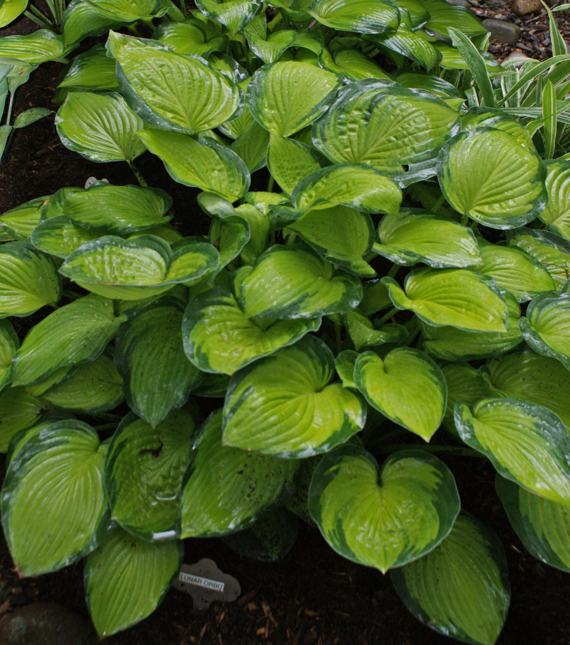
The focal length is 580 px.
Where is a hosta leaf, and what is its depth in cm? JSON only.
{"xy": [138, 266], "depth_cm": 62.6}
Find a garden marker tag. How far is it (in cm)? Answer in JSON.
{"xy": [207, 584], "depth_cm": 70.7}
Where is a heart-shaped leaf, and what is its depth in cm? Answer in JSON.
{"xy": [383, 505], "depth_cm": 61.1}
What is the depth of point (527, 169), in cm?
72.6
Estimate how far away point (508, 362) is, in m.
0.699
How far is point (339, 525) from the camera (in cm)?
58.9
